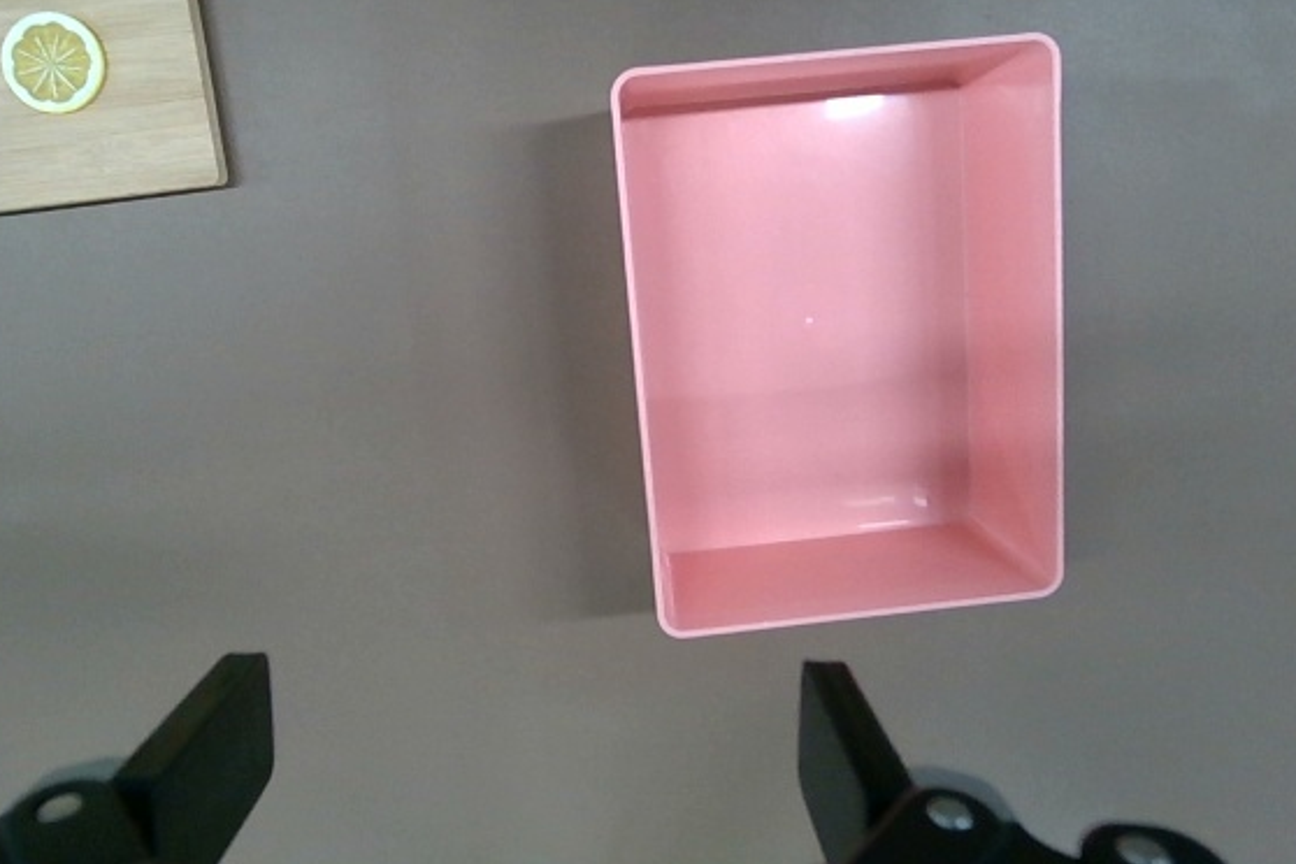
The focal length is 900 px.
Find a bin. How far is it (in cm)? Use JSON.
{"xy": [1016, 298], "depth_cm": 54.1}
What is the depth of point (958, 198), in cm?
58.3
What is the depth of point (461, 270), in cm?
58.0
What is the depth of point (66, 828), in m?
0.101
